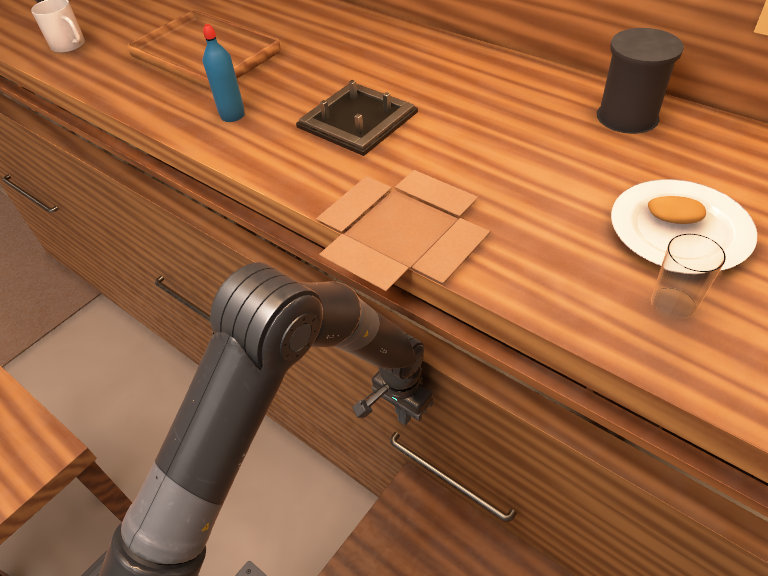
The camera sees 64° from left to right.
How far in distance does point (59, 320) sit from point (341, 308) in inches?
80.76

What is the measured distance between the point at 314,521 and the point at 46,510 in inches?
33.23

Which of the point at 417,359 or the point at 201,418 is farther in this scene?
the point at 417,359

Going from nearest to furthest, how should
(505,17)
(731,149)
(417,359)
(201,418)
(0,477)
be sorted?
(201,418), (417,359), (731,149), (0,477), (505,17)

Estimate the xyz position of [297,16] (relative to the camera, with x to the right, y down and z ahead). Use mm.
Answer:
(-226, -709, 1608)

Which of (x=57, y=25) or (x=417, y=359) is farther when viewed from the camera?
(x=57, y=25)

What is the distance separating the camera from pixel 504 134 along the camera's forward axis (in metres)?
1.208

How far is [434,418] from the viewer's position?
1259 mm

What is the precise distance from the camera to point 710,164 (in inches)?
43.64

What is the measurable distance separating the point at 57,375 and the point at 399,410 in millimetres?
1615

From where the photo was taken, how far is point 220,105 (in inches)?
49.97

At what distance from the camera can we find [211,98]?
1.366 m

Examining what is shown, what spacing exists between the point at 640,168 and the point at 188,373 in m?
1.693

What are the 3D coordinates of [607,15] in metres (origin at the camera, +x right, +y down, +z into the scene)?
(0.449, -0.548, 1.238)

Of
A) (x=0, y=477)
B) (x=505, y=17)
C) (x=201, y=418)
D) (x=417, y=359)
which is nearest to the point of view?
(x=201, y=418)

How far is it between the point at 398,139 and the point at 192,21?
769mm

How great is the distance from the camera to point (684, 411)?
2.602ft

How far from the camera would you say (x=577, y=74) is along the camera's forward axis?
4.382ft

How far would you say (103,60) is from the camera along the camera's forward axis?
151.6 centimetres

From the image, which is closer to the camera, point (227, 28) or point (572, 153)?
point (572, 153)

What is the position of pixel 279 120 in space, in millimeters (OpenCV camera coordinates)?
(-219, -351, 1291)

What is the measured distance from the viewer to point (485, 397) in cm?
107.4

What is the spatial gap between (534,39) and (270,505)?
1483 mm
